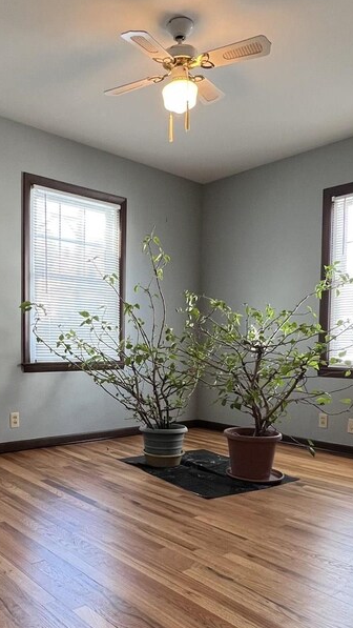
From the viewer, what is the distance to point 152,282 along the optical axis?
4.79 meters

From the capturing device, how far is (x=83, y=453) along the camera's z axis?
3.60 m

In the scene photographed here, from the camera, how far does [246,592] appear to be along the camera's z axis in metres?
1.56

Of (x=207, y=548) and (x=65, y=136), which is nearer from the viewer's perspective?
(x=207, y=548)

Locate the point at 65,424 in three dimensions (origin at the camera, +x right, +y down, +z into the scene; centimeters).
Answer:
(-97, 97, 394)

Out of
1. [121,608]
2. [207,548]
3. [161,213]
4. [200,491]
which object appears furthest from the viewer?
[161,213]

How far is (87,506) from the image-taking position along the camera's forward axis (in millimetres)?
2363

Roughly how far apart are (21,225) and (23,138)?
0.69 meters

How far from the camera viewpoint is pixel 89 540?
1.93 metres

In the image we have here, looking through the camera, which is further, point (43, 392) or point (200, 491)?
point (43, 392)

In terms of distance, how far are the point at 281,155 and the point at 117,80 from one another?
6.25 ft

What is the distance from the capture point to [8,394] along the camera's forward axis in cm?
357

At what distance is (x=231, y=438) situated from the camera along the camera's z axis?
3028mm

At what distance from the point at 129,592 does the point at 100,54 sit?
284 cm

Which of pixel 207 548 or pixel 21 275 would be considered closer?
pixel 207 548

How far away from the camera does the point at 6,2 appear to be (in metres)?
2.47

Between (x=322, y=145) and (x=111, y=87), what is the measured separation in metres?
1.97

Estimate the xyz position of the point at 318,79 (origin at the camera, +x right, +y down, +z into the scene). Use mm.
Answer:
(856, -1431, 3350)

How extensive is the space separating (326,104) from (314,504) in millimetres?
2728

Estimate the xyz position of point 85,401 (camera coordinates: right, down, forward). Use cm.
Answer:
(-82, 79, 410)

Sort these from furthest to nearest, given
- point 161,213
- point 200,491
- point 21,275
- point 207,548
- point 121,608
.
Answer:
point 161,213 > point 21,275 > point 200,491 > point 207,548 > point 121,608

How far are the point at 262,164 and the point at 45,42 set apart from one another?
2.57 meters

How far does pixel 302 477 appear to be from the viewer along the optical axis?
10.5 ft
